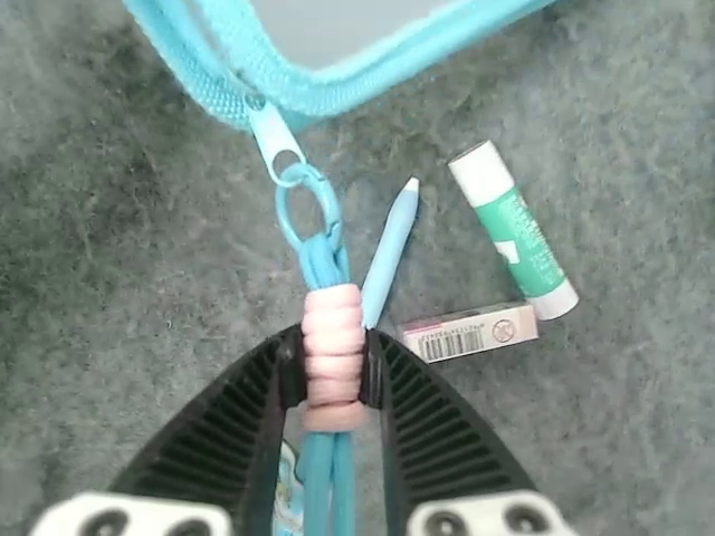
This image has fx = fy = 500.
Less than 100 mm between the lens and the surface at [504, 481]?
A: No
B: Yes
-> B
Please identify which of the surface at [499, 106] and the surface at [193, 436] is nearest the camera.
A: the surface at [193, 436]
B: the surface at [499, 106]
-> A
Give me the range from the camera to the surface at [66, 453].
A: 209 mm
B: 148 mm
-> A
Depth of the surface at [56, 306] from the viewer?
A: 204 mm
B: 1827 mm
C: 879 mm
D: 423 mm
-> A
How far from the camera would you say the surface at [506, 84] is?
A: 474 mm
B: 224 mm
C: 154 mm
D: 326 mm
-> B
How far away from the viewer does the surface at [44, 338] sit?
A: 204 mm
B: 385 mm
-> A
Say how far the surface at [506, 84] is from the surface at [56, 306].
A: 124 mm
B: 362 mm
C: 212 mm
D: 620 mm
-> C
